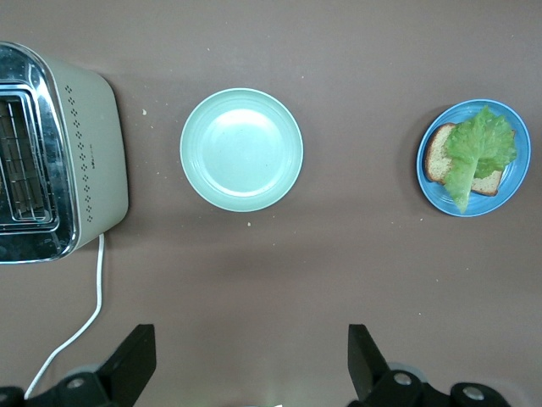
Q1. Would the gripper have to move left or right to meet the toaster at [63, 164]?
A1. Left.

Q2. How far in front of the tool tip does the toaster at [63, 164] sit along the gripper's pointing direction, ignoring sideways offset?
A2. 0.214 m.

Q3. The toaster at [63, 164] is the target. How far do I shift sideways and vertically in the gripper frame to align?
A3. Left by 0.229 m, up by 0.092 m.

